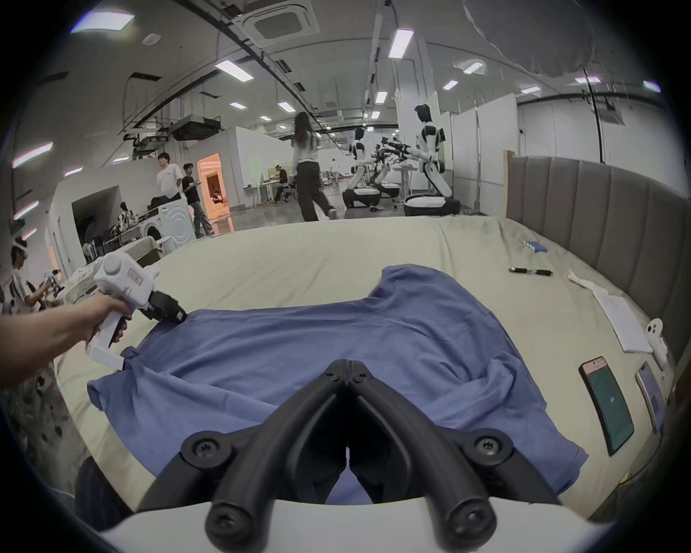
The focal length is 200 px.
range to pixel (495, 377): 0.17 metres.
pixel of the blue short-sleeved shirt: (337, 347)
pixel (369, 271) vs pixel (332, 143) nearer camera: Pixel (369, 271).
